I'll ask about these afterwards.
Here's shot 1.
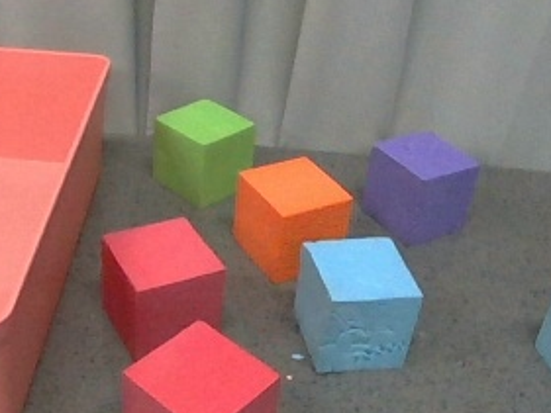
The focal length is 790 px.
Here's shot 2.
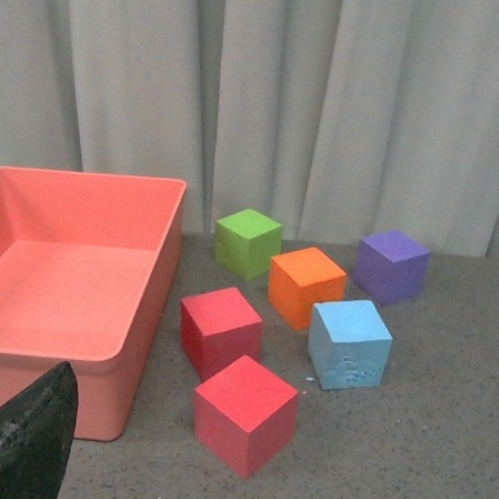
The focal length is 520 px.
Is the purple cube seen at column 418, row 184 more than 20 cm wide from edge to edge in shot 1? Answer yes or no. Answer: no
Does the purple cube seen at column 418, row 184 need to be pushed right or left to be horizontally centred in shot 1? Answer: left
